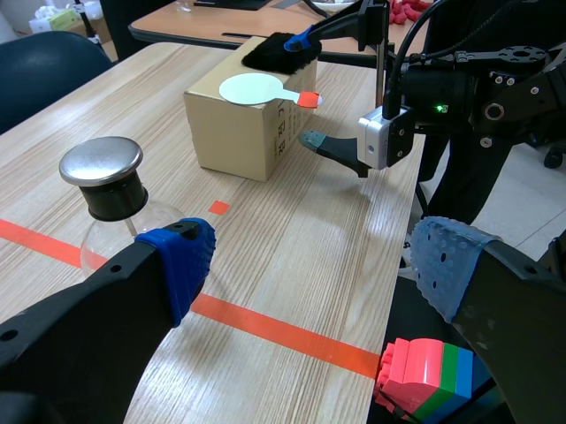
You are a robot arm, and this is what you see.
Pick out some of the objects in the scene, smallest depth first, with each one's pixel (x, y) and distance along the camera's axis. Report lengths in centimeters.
colorful toy block: [429, 379], 22.6 cm
white paddle: [244, 88], 37.8 cm
cardboard box: [249, 142], 39.0 cm
black fluffy brush: [271, 55], 41.5 cm
dark blue chair: [36, 71], 58.8 cm
cardboard box: [99, 26], 174.7 cm

